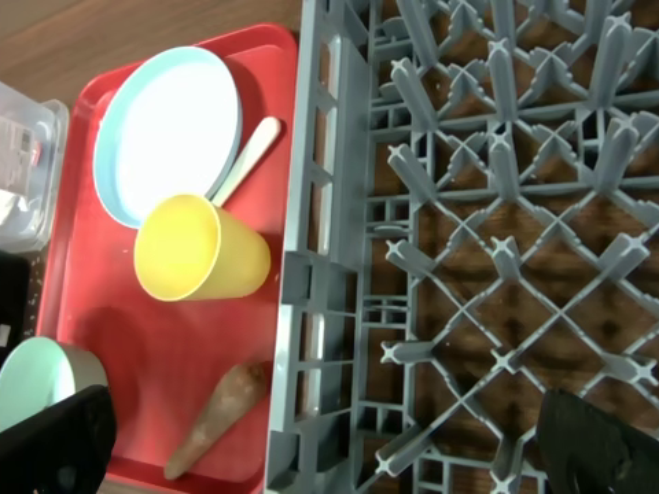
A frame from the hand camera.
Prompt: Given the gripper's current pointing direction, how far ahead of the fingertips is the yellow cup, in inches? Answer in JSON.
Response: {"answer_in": 9}

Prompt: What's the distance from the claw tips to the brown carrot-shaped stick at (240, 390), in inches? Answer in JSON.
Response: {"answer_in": 10}

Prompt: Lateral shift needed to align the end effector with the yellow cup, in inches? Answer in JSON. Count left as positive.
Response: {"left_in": 4}

